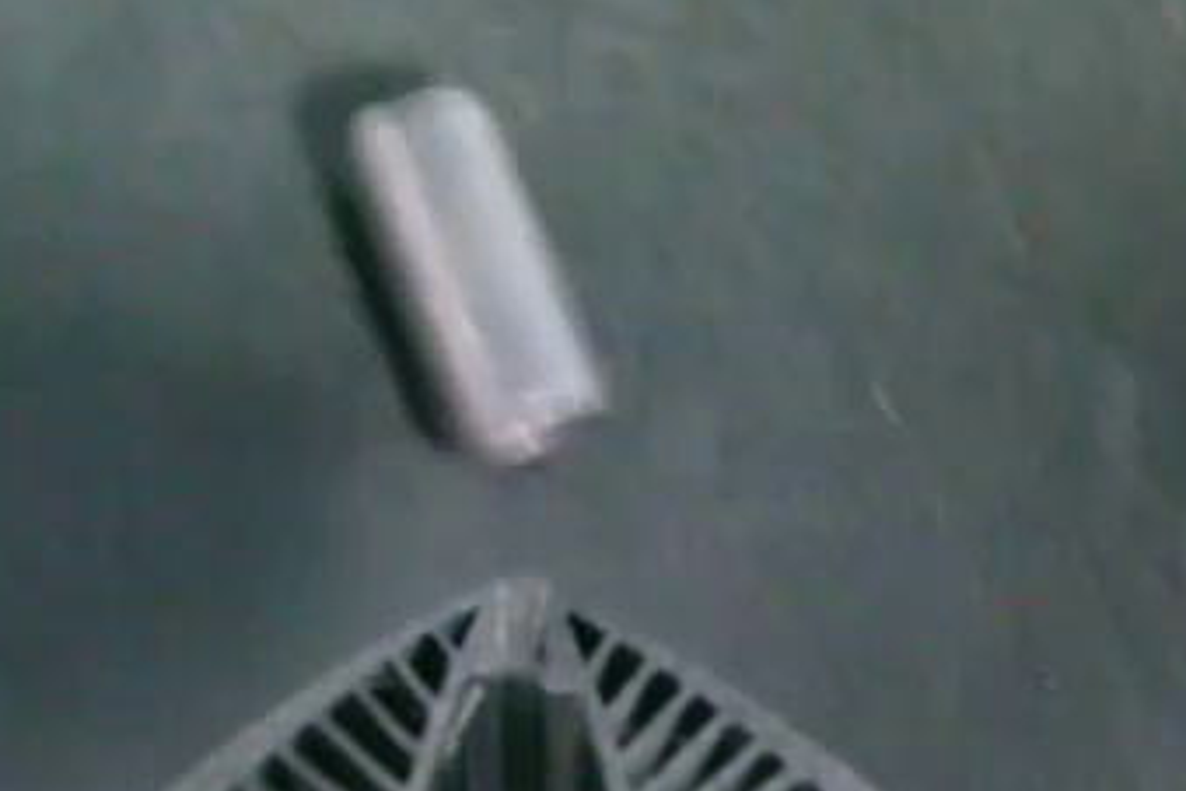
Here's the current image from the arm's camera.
The breadth of the small dark sleeve is about 16 mm.
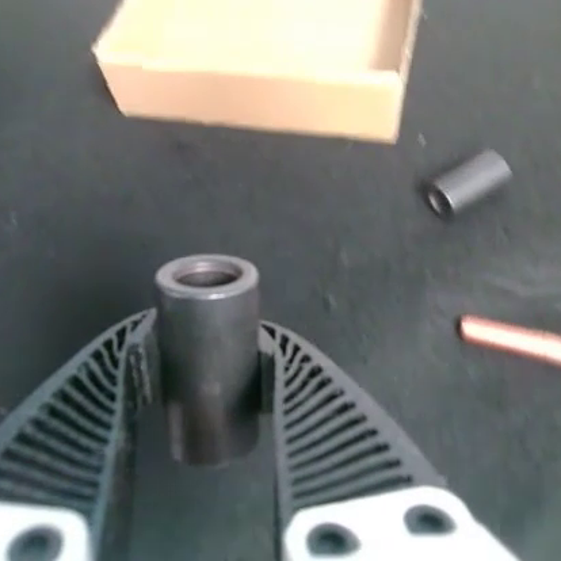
The breadth of the sleeve is about 19 mm.
